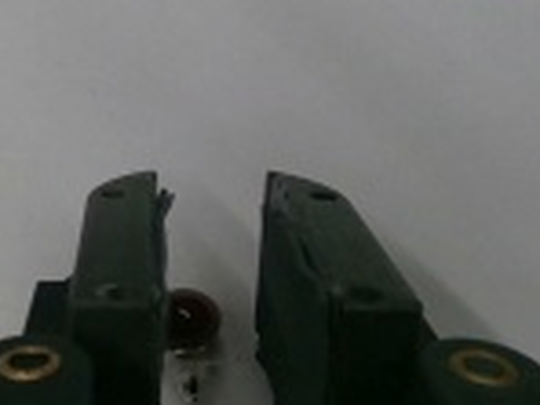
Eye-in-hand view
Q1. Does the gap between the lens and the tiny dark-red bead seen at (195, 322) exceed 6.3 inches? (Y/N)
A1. N.

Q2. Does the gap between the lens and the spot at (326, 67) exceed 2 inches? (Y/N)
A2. Y.

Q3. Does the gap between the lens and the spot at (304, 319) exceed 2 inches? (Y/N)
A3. Y.

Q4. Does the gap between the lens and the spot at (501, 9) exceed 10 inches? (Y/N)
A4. N.

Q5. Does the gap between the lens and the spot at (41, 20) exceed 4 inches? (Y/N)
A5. Y.

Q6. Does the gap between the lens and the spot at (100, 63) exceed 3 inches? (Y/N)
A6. Y.

